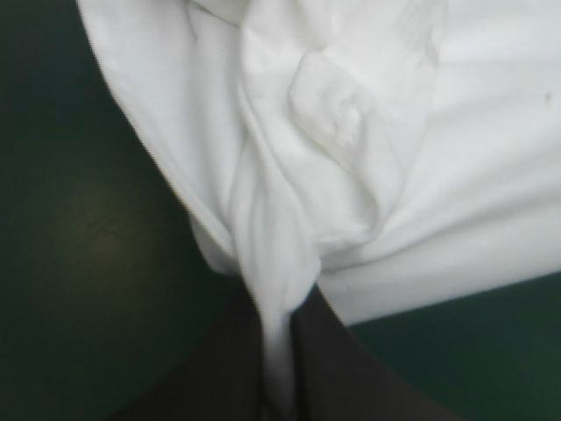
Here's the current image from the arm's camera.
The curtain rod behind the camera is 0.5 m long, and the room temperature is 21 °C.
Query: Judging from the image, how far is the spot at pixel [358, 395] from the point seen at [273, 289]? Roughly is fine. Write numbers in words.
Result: thirty-eight millimetres
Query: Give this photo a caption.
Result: A blurry close-up of rumpled white cloth against a dark green background.
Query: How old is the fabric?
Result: Can't tell from a photo.
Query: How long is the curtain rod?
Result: 0.5 m
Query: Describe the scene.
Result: A crumpled piece of white fabric lies bunched and folded over a dark green surface. The view is close up and blurry, with dark shapes at the bottom edge that may be part of a gripper.
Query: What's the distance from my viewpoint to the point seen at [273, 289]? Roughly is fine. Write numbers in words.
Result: one hundred millimetres
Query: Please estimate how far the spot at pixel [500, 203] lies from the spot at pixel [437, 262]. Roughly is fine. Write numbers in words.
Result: thirty-two millimetres
